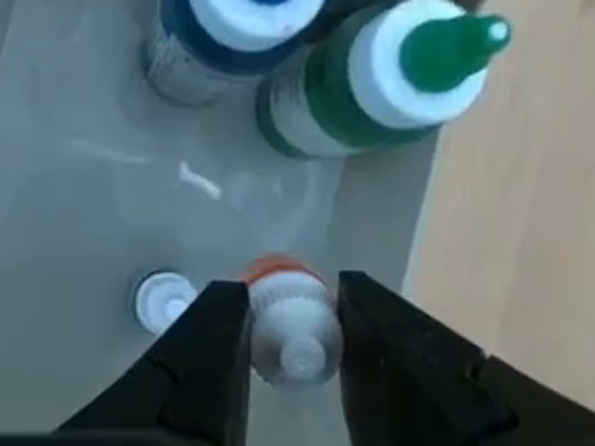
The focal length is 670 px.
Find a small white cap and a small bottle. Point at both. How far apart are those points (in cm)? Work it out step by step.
Small white cap: pixel (164, 298), depth ≈ 18.1 cm
Small bottle: pixel (286, 321), depth ≈ 9.5 cm
Gap in the image plane ≈ 2.8 cm
Depth gap = 18.1 - 9.5 = 8.6 cm
Total distance = √(gap in the image plane² + depth gap²) = √(2.8² + 8.6²) = 9.0 cm
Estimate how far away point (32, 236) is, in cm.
21.7
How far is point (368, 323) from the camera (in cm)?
8.5
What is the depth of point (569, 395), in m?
0.259
